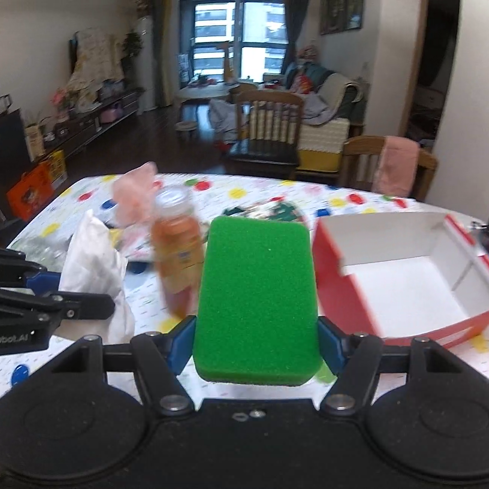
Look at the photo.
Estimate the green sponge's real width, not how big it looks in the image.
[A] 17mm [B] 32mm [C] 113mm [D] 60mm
D

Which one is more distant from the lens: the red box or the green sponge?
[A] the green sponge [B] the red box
B

